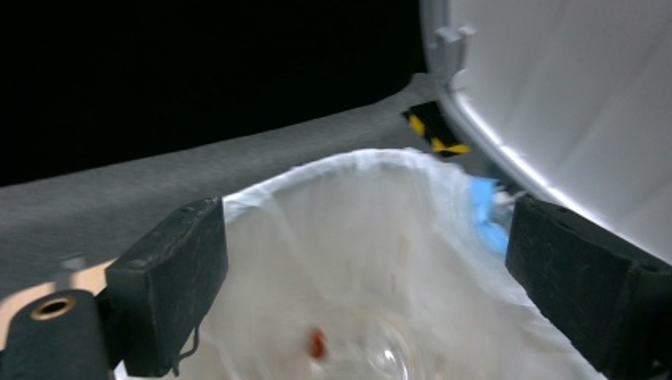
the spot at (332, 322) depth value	31.8 centimetres
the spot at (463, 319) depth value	24.0 centimetres
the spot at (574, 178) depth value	15.9 centimetres
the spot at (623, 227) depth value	14.7 centimetres
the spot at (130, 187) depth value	124.5 centimetres
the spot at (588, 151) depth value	14.6 centimetres
